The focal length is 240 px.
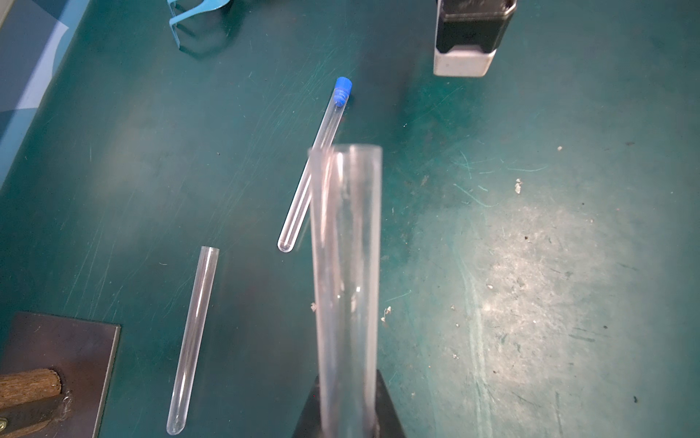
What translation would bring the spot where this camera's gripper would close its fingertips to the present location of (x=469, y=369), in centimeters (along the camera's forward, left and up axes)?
(8.1, -8.9, -3.7)

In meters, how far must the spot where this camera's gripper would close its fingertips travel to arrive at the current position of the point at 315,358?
0.112

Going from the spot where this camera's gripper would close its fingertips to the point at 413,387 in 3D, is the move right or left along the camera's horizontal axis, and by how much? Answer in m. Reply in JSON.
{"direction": "right", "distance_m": 0.050}

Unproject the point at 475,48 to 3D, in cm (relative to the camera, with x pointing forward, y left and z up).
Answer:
(12.9, -6.8, 9.3)

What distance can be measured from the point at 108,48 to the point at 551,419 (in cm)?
57.2

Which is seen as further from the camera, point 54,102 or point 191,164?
point 54,102

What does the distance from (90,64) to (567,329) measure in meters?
0.563

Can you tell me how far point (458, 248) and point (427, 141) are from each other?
0.090m

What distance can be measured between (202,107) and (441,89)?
9.64 inches

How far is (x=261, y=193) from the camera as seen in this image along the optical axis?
232mm

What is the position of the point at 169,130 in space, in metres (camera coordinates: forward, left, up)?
(0.268, 0.192, 0.110)

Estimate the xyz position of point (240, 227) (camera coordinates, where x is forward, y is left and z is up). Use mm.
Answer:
(230, 99, 9)

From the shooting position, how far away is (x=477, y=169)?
0.200 meters

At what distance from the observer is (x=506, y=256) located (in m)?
0.185

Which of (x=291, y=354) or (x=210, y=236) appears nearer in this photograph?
(x=291, y=354)

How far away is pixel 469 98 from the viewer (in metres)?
0.212

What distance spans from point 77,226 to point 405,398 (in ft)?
1.210

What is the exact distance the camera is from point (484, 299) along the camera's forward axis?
0.182 m

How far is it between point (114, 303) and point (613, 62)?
0.482 m

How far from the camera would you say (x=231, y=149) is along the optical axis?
248mm

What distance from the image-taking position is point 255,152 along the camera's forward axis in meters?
0.242

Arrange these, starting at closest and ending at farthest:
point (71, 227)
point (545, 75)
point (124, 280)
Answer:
point (545, 75)
point (124, 280)
point (71, 227)

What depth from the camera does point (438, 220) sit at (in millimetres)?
199

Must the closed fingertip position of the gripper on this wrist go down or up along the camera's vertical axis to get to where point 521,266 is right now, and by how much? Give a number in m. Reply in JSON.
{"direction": "up", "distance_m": 0.031}

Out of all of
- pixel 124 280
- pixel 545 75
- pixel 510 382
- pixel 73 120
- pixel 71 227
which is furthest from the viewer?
pixel 73 120

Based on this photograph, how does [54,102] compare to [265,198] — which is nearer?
[265,198]

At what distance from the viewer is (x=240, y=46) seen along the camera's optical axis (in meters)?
0.271
